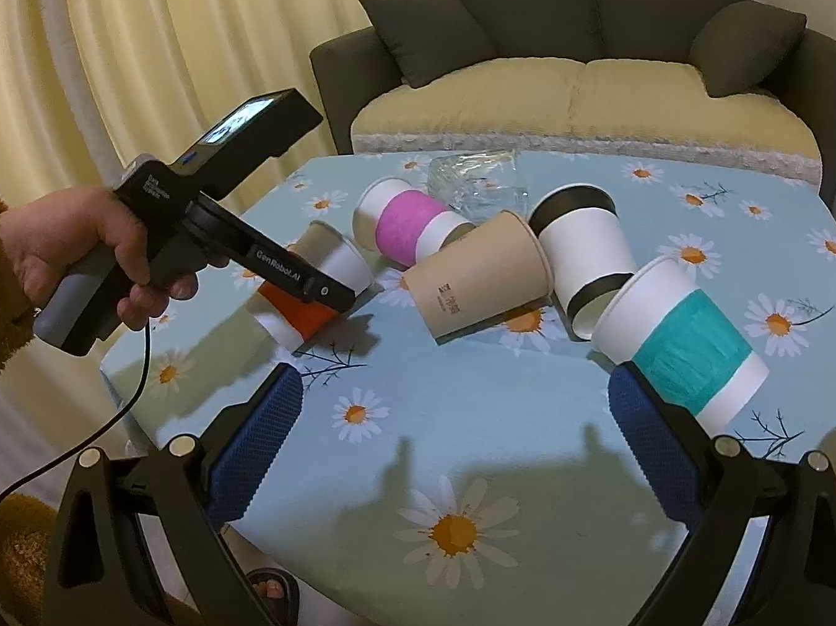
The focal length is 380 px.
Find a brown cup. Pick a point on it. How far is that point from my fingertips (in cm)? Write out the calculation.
Where the fingertips would meet: pixel (456, 367), depth: about 12.9 cm
Brown cup: pixel (496, 269), depth: about 24.0 cm
Ahead = object depth - fingertip depth = 24.0 - 12.9 = 11.1 cm
Right of the fingertips: about 2.6 cm
Down from the fingertips: about -3.2 cm
Total distance = sqrt(ahead^2 + right^2 + down^2) = sqrt(11.1^2 + 2.6^2 + (-3.2)^2) = 11.8 cm
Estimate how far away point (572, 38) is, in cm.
101.7
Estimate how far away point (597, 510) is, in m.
0.154
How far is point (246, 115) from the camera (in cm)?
19.0
